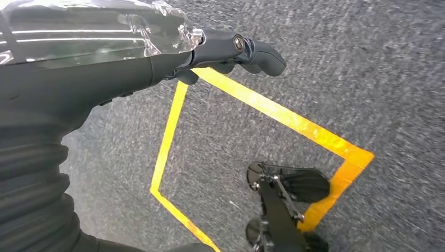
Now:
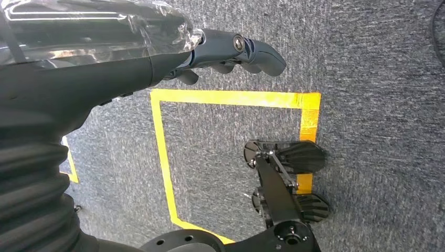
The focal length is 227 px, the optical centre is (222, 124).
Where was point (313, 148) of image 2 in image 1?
[319, 177]
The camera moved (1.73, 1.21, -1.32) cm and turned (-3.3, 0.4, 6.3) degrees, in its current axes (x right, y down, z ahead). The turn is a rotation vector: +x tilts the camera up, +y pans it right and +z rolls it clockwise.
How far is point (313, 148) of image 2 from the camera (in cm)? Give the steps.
Match in image 1: (319, 177)
Lens distortion: small
Corrected for the turn = (319, 177) rotated by (3.3, -0.4, -6.3) degrees = (321, 153)
Shift in x = 321 − 313 = 8 px, too small to triangulate
Estimated depth ≈ 64.4 cm
